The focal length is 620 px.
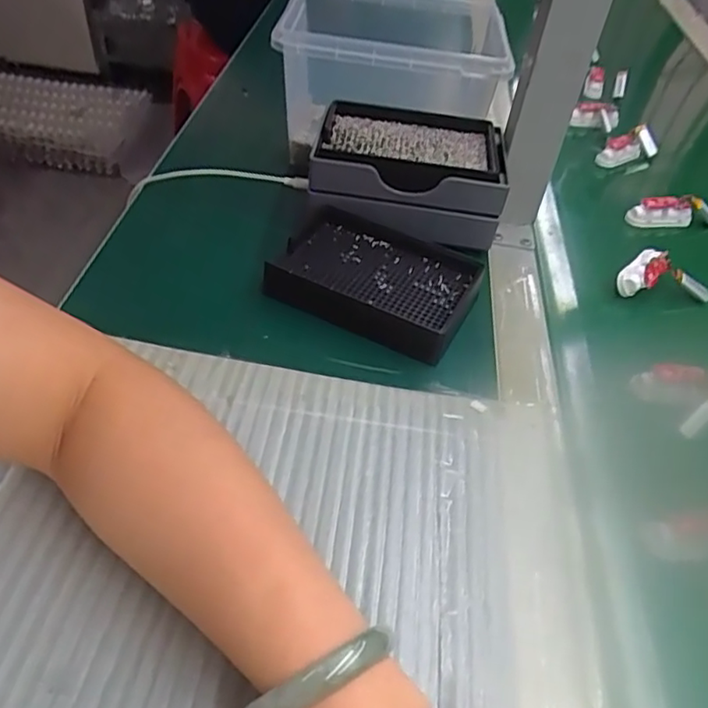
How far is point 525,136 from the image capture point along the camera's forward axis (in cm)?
48.7

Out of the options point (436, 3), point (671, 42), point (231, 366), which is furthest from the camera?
point (671, 42)

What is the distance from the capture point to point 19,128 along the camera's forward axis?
1935 mm

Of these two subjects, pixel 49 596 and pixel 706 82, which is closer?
pixel 49 596

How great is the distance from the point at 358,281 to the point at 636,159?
0.389m

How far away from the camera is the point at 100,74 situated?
2.137 meters

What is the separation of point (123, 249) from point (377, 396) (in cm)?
35.1

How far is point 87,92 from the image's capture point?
6.918 feet

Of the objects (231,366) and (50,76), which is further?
(50,76)

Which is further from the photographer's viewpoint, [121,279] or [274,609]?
[121,279]

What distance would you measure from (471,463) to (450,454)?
0.013 m

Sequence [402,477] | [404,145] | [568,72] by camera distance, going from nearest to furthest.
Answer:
[402,477] → [568,72] → [404,145]

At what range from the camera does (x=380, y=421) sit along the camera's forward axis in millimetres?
378

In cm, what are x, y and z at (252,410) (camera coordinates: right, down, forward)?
(-6.2, 3.4, 37.4)

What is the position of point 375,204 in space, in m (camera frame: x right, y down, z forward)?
(0.017, -0.116, 0.482)

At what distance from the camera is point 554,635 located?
291 mm

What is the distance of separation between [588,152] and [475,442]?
51.2cm

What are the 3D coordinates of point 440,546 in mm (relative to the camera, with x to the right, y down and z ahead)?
(45, 100, 322)

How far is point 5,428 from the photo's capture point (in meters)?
0.275

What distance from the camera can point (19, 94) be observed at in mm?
2090

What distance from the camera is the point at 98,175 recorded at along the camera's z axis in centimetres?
191.2

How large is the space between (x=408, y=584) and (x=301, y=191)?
338 mm

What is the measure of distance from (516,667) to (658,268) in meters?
0.338
